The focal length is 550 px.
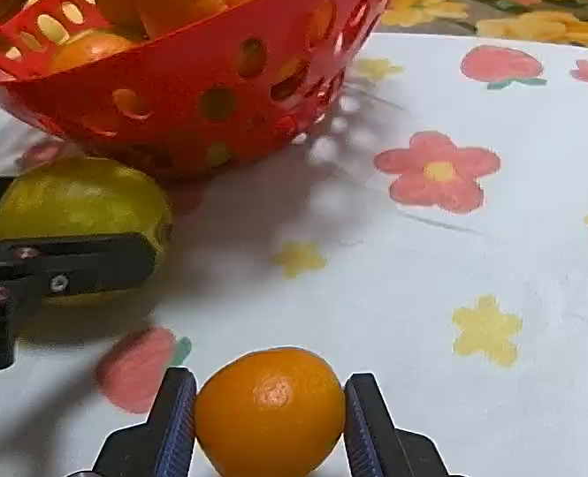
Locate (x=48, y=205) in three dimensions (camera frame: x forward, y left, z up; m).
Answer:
(0.167, 0.081, 0.011)

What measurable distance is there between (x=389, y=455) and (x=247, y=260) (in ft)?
0.42

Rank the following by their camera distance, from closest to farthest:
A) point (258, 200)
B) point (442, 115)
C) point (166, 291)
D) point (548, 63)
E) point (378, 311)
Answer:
point (378, 311), point (166, 291), point (258, 200), point (442, 115), point (548, 63)

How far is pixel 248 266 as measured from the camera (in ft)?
0.67

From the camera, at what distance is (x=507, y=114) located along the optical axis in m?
0.25

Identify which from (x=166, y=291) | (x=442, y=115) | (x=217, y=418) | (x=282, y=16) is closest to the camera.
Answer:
(x=217, y=418)

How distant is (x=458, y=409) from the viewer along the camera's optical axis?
0.15 metres

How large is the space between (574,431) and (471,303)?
57 mm

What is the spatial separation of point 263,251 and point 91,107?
0.274 ft

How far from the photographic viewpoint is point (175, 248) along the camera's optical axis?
0.22 m

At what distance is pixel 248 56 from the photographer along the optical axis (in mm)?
166

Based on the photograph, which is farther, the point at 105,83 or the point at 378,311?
the point at 378,311

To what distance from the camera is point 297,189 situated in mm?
231

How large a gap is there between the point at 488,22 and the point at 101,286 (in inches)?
37.52

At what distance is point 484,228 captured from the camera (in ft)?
0.65

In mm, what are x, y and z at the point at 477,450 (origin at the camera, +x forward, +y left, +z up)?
(140, -52, -60)

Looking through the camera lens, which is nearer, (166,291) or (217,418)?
(217,418)

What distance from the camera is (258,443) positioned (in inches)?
4.09

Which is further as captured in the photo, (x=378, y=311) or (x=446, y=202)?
(x=446, y=202)

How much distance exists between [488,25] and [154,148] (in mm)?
878

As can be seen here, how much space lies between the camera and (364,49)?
0.31 metres

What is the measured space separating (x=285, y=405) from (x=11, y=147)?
0.28m

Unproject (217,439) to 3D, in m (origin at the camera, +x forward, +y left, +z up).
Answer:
(0.106, 0.015, -0.042)
